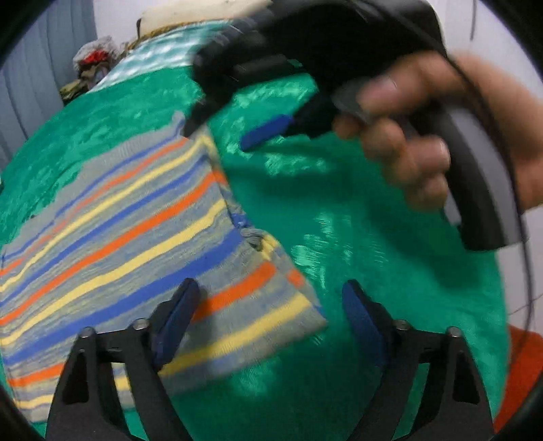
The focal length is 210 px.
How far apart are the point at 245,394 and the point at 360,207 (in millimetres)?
156

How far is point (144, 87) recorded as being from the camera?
1.379 ft

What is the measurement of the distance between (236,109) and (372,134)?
0.231 meters

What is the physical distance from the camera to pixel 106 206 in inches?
5.99

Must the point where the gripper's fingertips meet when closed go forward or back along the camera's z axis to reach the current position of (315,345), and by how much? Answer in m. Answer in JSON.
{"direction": "back", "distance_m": 0.030}

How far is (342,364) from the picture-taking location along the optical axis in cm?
9.3

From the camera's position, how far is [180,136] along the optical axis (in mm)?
203

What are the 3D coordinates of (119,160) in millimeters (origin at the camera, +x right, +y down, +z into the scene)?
(-173, -75, 186)

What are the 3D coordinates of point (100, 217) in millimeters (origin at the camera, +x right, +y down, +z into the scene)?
(-157, -8, 146)

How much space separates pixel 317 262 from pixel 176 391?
0.120m

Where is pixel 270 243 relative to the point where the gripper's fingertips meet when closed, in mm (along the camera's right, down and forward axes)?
(1, -23, 1)

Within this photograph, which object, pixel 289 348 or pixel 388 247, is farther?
pixel 388 247

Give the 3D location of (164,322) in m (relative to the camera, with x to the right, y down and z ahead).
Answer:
(-0.041, 0.038, 0.067)

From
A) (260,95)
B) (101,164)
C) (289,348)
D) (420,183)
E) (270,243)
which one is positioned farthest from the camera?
(260,95)

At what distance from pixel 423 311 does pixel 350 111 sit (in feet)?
0.449

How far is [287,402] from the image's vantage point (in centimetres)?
8.0

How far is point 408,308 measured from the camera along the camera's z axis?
111 millimetres

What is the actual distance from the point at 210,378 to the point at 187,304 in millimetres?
45

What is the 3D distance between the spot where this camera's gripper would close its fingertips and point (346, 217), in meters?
0.076

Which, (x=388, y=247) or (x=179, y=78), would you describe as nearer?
(x=388, y=247)

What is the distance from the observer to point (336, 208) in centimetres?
15.9

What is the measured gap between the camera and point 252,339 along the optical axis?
3.94 inches

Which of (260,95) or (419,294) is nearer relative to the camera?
(419,294)

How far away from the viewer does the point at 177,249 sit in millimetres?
131

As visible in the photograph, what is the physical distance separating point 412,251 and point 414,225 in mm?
28

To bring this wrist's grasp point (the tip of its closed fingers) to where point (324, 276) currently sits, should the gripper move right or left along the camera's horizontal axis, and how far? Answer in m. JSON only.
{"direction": "right", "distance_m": 0.035}

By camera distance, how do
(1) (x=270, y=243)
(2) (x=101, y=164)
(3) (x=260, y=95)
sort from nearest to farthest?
(1) (x=270, y=243)
(2) (x=101, y=164)
(3) (x=260, y=95)
